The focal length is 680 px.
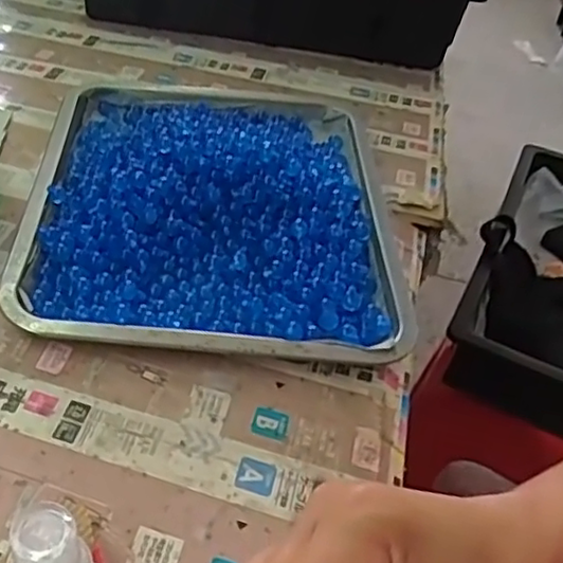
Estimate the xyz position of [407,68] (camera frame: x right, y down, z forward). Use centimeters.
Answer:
(13.1, -23.2, 78.8)

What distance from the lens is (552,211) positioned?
101.5 cm

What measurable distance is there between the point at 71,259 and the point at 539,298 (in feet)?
1.941

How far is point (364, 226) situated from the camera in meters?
0.506

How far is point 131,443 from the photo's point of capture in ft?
1.206

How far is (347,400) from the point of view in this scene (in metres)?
0.417

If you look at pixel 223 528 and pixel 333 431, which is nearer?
pixel 223 528

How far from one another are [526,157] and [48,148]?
2.337 ft

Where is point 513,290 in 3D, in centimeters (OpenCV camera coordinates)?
(25.5, 1.2, 83.9)

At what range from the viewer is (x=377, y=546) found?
227 millimetres

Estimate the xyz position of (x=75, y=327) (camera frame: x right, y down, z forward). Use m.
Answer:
(-0.123, 0.028, 0.391)

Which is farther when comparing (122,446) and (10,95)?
(10,95)

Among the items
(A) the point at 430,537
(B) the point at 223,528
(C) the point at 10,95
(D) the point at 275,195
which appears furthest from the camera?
(C) the point at 10,95

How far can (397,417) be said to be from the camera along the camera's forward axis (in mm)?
426

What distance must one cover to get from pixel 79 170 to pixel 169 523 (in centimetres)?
28.3

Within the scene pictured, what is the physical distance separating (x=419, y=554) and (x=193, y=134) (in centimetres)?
37.6

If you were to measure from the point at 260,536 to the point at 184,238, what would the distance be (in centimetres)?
21.2

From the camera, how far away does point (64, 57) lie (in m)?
0.690

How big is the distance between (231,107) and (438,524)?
45.0 centimetres

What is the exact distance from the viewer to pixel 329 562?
0.221 meters

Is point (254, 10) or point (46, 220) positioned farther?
point (254, 10)

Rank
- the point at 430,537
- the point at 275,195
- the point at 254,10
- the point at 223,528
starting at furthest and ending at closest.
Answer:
the point at 254,10 > the point at 275,195 > the point at 223,528 > the point at 430,537

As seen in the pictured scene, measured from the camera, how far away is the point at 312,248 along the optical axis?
479 mm
